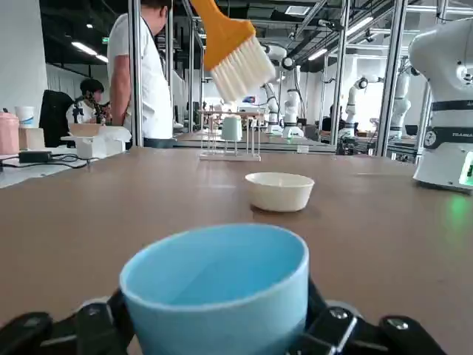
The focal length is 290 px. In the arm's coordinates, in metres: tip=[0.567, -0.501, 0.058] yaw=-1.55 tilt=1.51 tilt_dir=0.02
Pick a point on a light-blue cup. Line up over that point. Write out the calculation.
Light-blue cup: pixel (218, 285)
Where the gripper would land: (222, 274)
Error right in the image ≈ -0.001 m
Error up in the image ≈ -0.008 m
Image right, in the arm's axes = (cos(yaw), sin(yaw)) = (cos(-1.55), sin(-1.55)) = (0.021, -1.000)
Image up, in the arm's axes = (-sin(yaw), cos(yaw)) = (1.000, 0.021)
Move = error right × image right + error up × image up = -0.001 × (0.021, -1.000) + (-0.008) × (1.000, 0.021) = (-0.008, 0.001) m
Target = tip + move = (0.567, -0.501) + (-0.008, 0.001) = (0.559, -0.500) m
Distance to move = √((-0.008)² + 0.001²) = 0.008 m
Lined up to begin with (within 0.02 m)? 0.008 < 0.02, so yes
